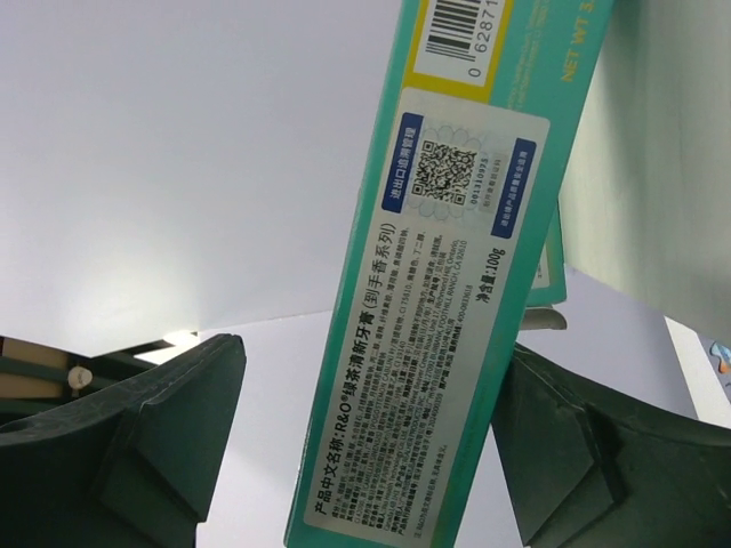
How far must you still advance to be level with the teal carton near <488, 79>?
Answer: It's 0.5 inches.
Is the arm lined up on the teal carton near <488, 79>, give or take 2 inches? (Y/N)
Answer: N
